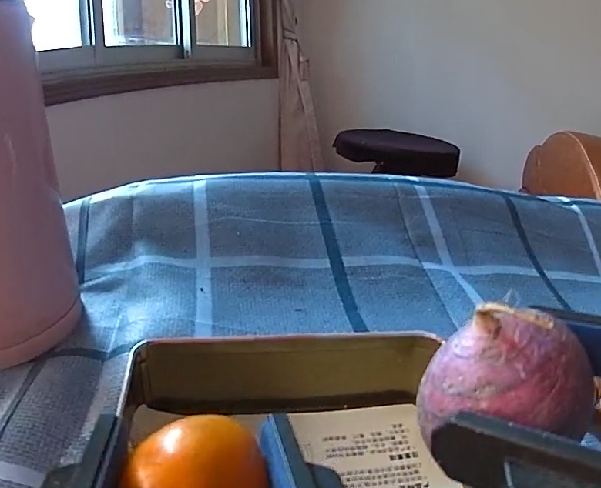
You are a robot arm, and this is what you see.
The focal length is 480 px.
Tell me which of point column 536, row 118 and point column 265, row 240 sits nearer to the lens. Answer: point column 265, row 240
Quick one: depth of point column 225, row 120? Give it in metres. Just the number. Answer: 1.97
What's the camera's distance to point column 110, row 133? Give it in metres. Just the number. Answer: 1.32
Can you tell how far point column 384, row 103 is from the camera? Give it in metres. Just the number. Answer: 2.53
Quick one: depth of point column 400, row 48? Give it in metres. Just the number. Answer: 2.39
